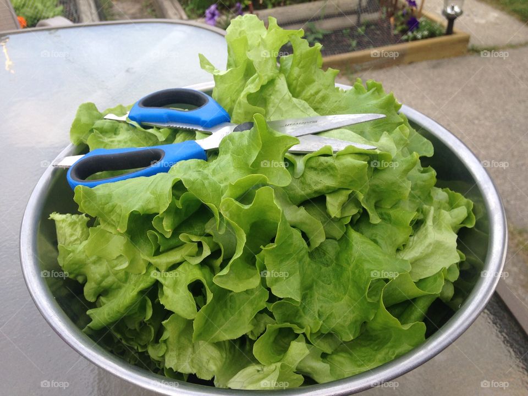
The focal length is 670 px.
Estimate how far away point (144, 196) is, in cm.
38.9
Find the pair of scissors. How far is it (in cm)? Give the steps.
Location: (193, 148)
Endpoints: (56, 165), (383, 115)
Span in pixels = √((383 − 56)² + (165 − 115)²) = 331 px
Physical span ≈ 21.6 cm
Depth = focal length × physical span ÷ span in pixels = 670 × 21.6 ÷ 331 = 43.7 cm
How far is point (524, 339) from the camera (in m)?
0.482
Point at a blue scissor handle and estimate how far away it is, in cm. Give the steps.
Location: (131, 161)
Endpoints: (66, 175), (203, 150)
Span in pixels = √((203 − 66)² + (175 − 150)²) = 139 px
Physical span ≈ 8.9 cm
Depth = focal length × physical span ÷ span in pixels = 670 × 8.9 ÷ 139 = 42.9 cm
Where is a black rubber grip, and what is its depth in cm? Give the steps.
Location: (115, 163)
Endpoints: (70, 172), (164, 153)
Span in pixels = √((164 − 70)² + (172 − 153)²) = 96 px
Physical span ≈ 6.1 cm
Depth = focal length × physical span ÷ span in pixels = 670 × 6.1 ÷ 96 = 42.6 cm
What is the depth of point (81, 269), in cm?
43.5
